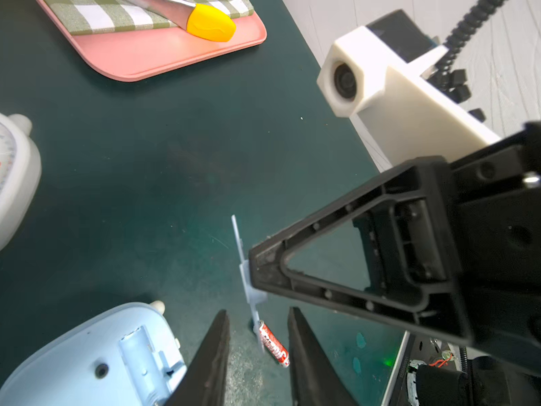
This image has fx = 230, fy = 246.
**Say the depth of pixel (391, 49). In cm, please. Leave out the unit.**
10.5

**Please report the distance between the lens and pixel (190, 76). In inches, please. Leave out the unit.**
10.9

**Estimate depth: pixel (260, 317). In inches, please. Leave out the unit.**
9.3

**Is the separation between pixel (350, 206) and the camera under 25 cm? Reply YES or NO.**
YES

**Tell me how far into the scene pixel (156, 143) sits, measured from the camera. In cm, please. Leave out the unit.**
22.4

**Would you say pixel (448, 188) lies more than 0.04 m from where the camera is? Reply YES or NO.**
YES

